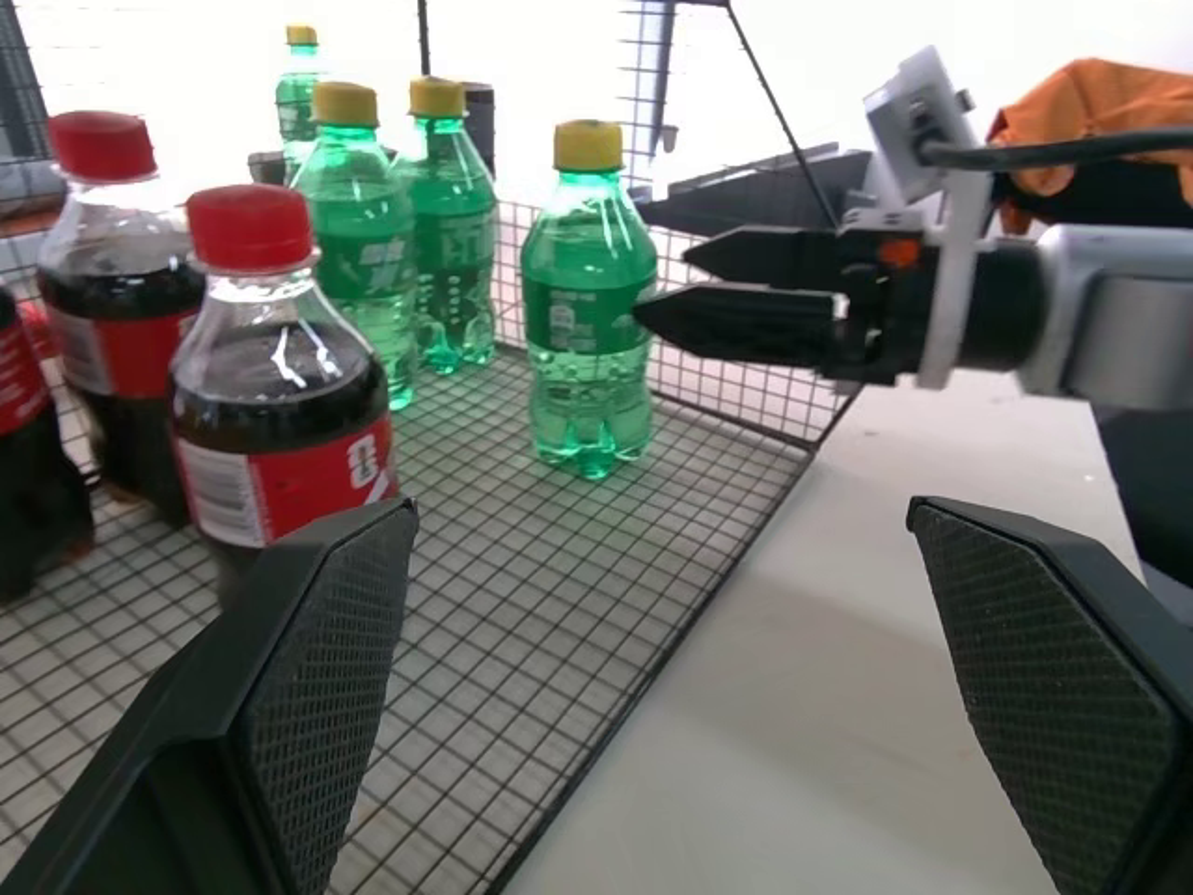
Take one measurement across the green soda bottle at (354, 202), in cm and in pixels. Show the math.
Real span ~ 16.4 cm
Edges: (323, 82), (406, 405)
Span in the image = sqrt((406 - 323)**2 + (405 - 82)**2) = 333 px
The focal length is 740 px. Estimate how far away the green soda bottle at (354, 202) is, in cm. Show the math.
Distance = focal length * real span / span in the image = 740 * 16.4 / 333 = 36.4 cm
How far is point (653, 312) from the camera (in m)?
0.300
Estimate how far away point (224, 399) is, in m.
0.198
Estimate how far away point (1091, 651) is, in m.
0.066
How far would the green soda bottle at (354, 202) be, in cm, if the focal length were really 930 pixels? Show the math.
Distance = focal length * real span / span in the image = 930 * 16.4 / 333 = 45.8 cm
